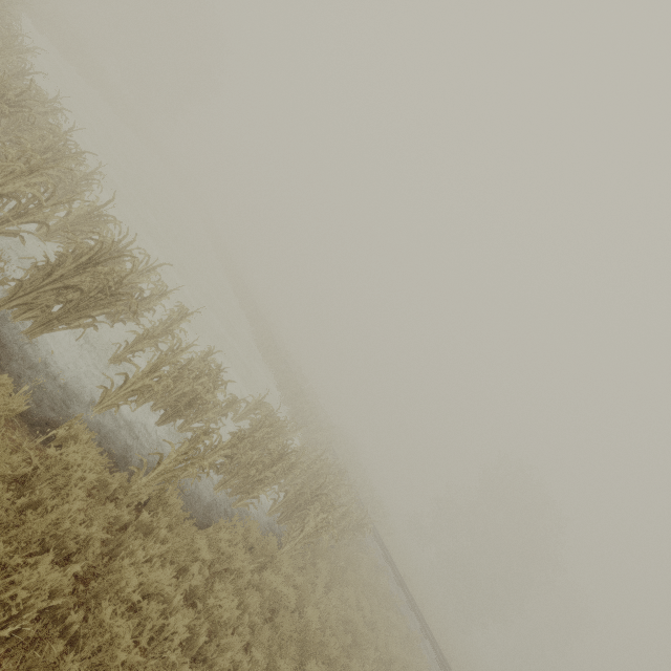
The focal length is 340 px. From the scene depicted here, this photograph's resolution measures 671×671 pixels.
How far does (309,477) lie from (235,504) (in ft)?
15.3

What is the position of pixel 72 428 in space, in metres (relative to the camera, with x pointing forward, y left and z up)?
(4.77, 3.74, -1.32)

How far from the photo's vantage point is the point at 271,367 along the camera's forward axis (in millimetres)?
26766

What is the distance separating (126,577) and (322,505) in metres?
6.84

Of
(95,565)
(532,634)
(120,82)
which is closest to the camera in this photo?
(95,565)

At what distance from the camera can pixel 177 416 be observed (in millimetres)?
7289

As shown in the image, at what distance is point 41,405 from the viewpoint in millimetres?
4902

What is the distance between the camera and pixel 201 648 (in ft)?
15.3

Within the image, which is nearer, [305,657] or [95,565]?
[95,565]

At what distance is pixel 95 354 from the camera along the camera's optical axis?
23.3ft

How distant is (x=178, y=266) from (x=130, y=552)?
64.8 feet

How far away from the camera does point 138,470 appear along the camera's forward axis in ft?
17.0

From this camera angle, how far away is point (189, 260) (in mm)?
26062

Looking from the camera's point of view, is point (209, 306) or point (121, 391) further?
point (209, 306)

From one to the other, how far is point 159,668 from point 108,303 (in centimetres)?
501

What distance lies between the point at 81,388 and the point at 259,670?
17.9ft

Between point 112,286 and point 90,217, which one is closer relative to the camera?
point 112,286

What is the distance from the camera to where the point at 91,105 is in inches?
1042

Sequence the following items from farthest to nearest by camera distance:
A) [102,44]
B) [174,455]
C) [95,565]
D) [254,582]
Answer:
[102,44], [254,582], [174,455], [95,565]
